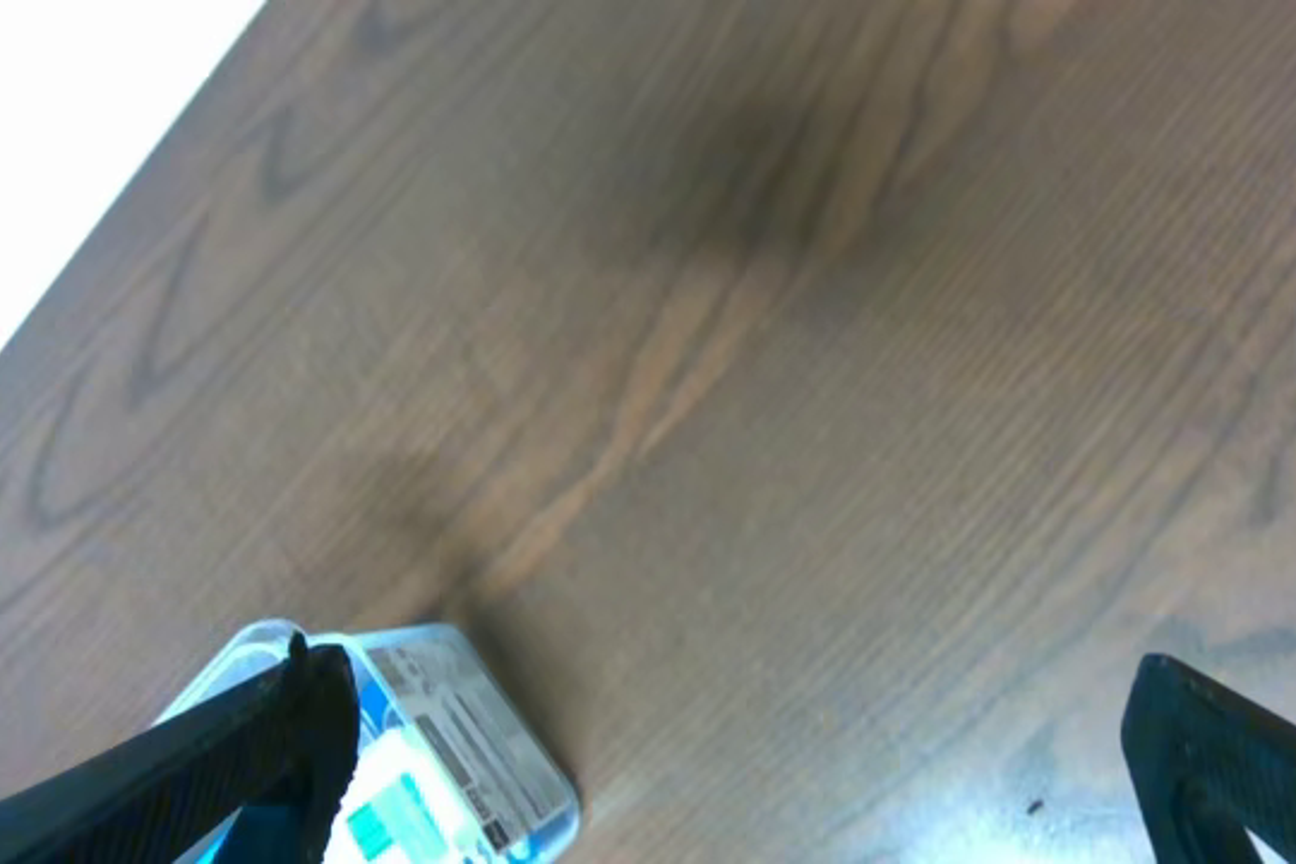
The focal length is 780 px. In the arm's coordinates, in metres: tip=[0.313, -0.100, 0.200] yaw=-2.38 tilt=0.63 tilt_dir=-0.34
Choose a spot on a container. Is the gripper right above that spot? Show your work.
Container: pixel (462, 795)
Going straight down, the gripper lands at: (914, 587)
Offset right in the image ≈ -0.152 m
Offset up in the image ≈ -0.074 m
Image right, in the arm's axes = (cos(yaw), sin(yaw)) = (cos(-2.38), sin(-2.38)) = (-0.724, -0.690)
Image up, in the arm's axes = (-sin(yaw), cos(yaw)) = (0.690, -0.724)
Move = offset right * image right + offset up * image up = -0.152 * (-0.724, -0.690) + (-0.074) * (0.690, -0.724) = (0.059, 0.158) m
New position = tip + move = (0.313, -0.100) + (0.059, 0.158) = (0.372, 0.058) m
Distance to move = sqrt(0.059^2 + 0.158^2) = 0.169 m
Lined up (within 0.02 m)? 0.169 >= 0.02, so no
